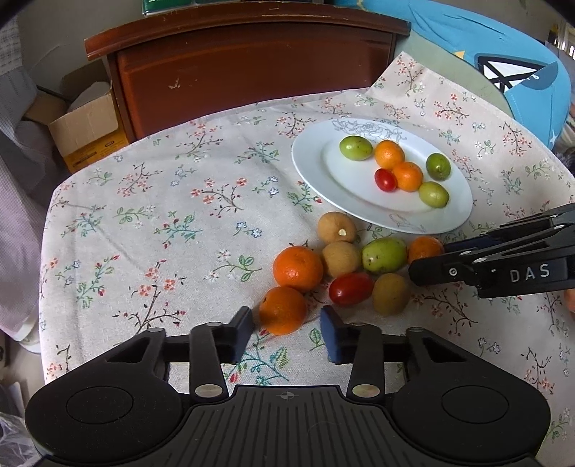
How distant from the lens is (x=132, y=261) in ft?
0.62

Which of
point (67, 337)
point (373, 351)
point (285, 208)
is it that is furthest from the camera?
point (285, 208)

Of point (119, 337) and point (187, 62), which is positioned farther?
point (187, 62)

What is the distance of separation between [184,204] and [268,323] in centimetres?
14.3

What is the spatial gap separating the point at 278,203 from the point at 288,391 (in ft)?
0.60

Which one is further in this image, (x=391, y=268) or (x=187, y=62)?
(x=187, y=62)

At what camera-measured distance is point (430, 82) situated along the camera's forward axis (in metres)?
0.34

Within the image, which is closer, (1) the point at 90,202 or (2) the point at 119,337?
(2) the point at 119,337

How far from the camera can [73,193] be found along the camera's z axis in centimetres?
23.4

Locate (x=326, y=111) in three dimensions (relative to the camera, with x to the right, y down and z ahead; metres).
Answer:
(0.056, -0.204, 0.360)

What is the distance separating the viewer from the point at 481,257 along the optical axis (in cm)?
11.8

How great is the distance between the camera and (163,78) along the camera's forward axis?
0.24m

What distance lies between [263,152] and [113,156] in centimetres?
19.5

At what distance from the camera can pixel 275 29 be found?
0.846 feet

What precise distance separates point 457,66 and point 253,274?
429 millimetres

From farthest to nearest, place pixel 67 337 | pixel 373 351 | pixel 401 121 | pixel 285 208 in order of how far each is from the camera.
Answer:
pixel 401 121 > pixel 285 208 > pixel 67 337 > pixel 373 351

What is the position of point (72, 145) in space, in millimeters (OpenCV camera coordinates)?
(-357, -171, 312)

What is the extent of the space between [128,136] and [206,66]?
0.13m

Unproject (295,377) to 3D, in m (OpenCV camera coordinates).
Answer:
(0.004, 0.076, 0.144)

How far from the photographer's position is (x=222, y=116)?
1.047ft

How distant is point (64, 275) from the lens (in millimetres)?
172

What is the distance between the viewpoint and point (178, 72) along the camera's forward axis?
248 millimetres

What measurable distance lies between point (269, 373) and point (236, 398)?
95 mm
